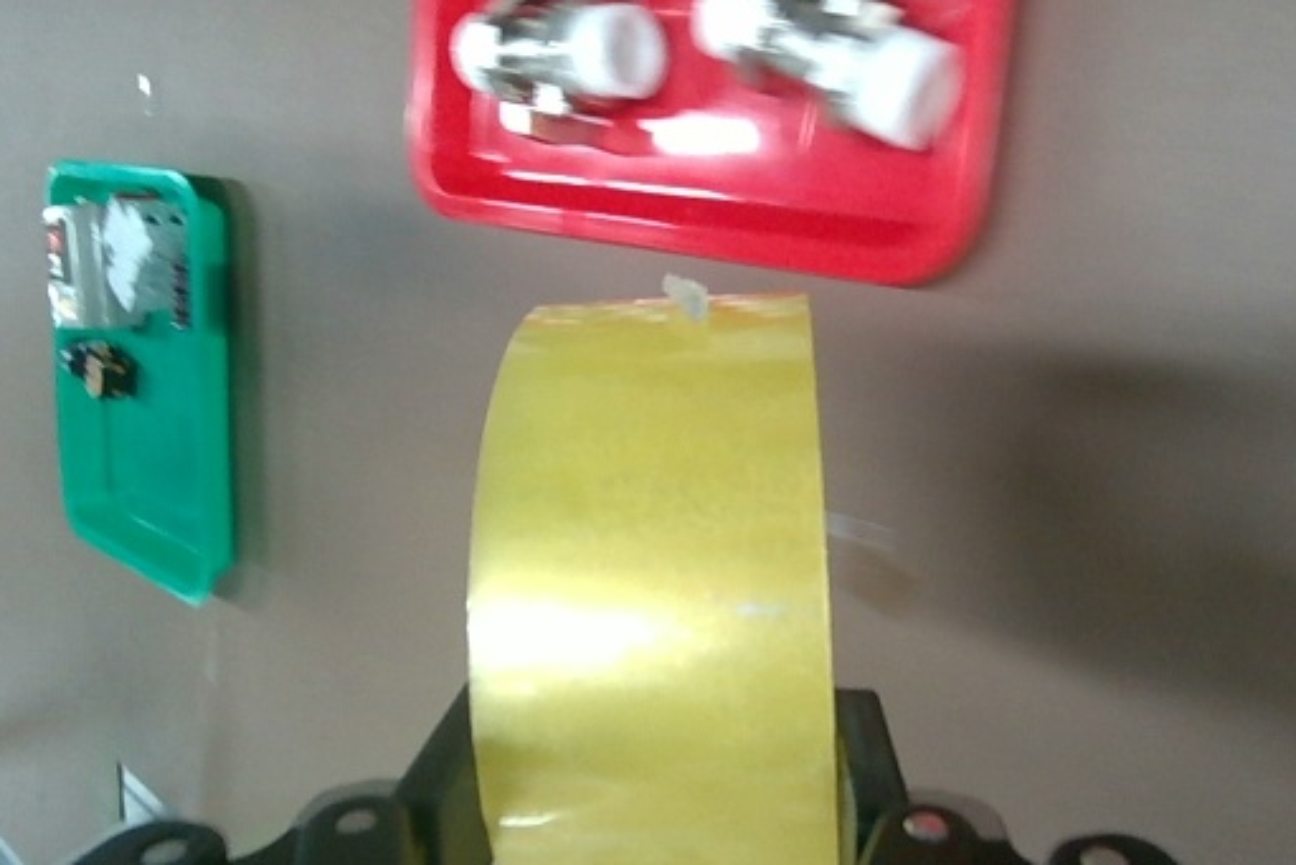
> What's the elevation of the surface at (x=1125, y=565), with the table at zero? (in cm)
0.0 centimeters
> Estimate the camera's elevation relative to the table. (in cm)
37.2 centimeters
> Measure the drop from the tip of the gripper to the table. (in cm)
25.3 centimeters
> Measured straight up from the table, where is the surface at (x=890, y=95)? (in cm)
4.3 centimeters
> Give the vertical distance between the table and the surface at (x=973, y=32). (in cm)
2.7 centimeters
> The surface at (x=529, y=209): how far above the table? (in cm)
2.2 centimeters
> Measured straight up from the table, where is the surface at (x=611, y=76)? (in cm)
3.6 centimeters
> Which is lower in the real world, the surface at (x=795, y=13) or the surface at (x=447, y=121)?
The surface at (x=447, y=121)
